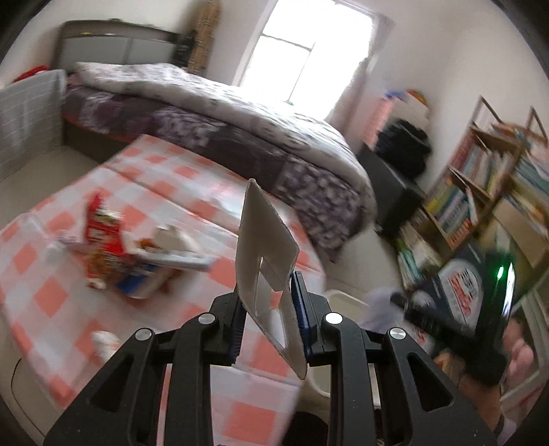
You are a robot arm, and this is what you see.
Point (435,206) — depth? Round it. Maybe 94 centimetres.
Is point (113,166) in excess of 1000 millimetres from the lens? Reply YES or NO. NO.
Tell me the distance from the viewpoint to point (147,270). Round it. Approximately 25 centimetres.
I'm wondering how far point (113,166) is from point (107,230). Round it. Just about 28 centimetres.
